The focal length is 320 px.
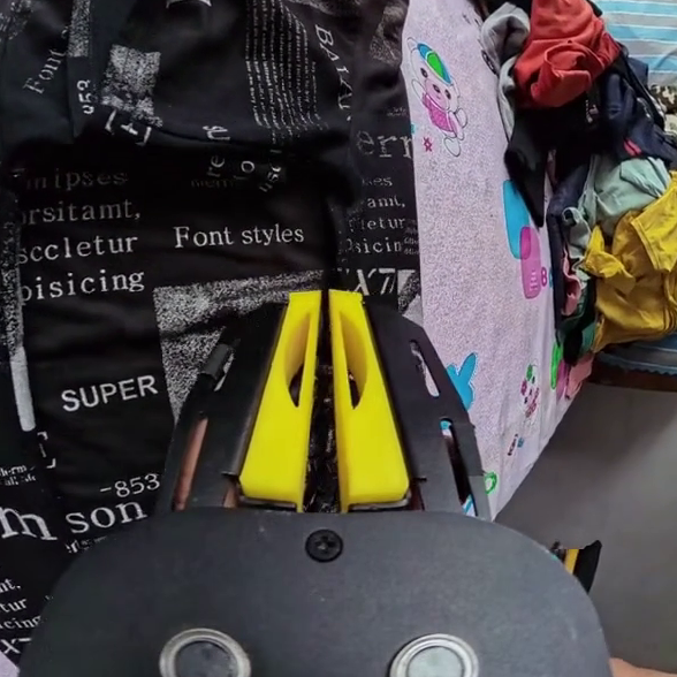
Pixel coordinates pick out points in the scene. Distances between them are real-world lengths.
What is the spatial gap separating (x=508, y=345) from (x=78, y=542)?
19.93 inches

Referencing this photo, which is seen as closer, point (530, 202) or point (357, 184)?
point (357, 184)

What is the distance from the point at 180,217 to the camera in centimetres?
14.0

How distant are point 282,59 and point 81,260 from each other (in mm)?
167

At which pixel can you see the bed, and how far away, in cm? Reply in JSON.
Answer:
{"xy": [472, 222], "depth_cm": 33.8}

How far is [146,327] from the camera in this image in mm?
138

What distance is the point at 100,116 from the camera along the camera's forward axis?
0.09 meters

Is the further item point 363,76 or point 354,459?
point 363,76

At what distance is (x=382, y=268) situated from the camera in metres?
0.22

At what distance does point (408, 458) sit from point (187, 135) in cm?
15.2

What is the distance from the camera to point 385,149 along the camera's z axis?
21.1 cm

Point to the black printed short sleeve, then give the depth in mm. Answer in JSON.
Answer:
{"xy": [137, 222], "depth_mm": 127}

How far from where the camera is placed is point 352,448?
73mm

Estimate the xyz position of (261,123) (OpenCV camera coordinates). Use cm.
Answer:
(-4.0, -11.4, 14.5)

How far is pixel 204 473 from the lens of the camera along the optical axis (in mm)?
65

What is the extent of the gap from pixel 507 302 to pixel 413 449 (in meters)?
0.42

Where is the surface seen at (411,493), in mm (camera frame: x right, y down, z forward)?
(17, 35, 68)

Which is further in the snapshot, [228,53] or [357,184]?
[357,184]

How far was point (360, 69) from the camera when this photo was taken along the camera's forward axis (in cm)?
19.5
